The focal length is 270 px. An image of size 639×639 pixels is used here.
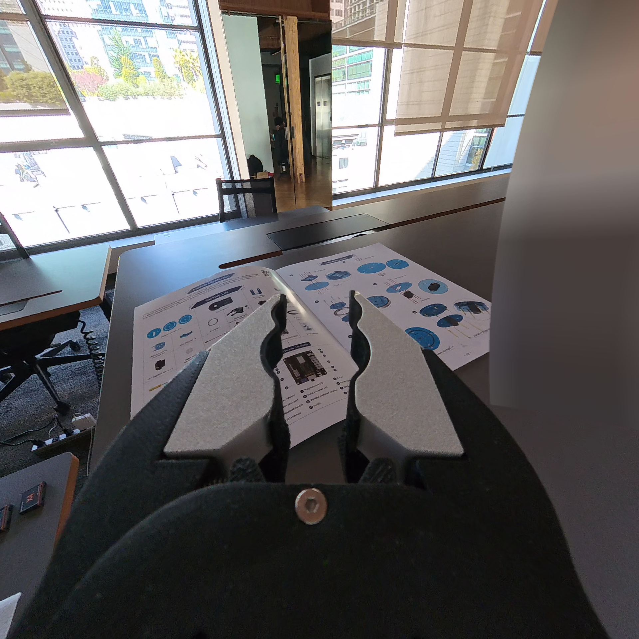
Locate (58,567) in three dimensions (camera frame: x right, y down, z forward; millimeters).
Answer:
(-45, 43, 46)

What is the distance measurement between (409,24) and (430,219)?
13.299 feet

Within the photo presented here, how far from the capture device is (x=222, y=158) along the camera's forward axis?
10.013 feet

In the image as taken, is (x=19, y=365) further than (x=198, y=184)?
No

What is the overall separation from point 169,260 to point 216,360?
471 millimetres

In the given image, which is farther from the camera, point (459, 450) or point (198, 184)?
point (198, 184)

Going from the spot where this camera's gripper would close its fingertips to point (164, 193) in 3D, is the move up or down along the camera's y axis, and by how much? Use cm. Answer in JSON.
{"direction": "up", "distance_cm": 137.7}

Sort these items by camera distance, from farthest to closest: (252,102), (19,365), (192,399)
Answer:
1. (252,102)
2. (19,365)
3. (192,399)

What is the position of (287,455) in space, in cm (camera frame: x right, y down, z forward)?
(-2.3, 9.9, 19.4)

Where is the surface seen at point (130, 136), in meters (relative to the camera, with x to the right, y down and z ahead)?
(-1.824, -1.769, 2.593)

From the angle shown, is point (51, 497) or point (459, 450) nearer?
point (459, 450)

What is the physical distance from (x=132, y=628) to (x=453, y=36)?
5156mm

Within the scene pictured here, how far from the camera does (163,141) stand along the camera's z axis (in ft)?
8.97

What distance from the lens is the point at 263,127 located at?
248.6cm

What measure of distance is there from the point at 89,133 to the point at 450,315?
3.52m

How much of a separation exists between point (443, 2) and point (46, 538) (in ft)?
17.05

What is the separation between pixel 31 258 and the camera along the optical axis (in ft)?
5.07

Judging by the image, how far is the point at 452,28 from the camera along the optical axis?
3.28m

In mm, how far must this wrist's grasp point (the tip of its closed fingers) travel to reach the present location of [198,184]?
3594

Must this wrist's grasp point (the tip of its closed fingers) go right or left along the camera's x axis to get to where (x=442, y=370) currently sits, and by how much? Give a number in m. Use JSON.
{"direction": "right", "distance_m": 0.040}

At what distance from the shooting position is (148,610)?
0.04 metres

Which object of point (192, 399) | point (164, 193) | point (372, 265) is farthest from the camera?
point (164, 193)

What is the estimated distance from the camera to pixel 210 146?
9.668ft

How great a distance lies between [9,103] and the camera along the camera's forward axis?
7.037 feet

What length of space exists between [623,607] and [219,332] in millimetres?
335

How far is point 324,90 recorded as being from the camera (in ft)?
8.46

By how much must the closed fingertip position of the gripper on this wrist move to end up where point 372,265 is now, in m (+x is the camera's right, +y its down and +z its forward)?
(0.088, -0.074, 0.286)
